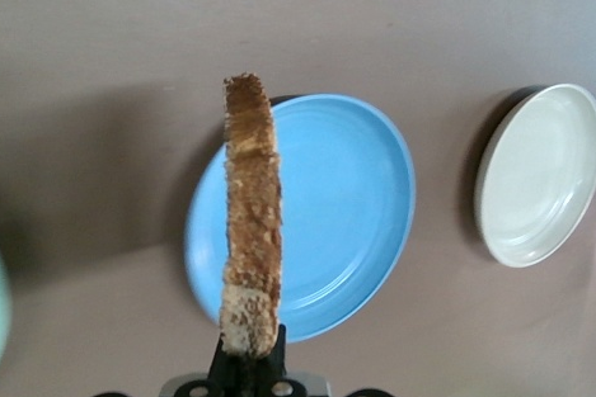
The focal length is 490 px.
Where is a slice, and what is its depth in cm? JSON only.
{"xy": [248, 317], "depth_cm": 13.1}
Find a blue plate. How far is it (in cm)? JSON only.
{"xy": [347, 168], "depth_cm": 40.3}
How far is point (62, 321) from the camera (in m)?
0.32
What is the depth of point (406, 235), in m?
0.43
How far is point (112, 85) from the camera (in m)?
0.30
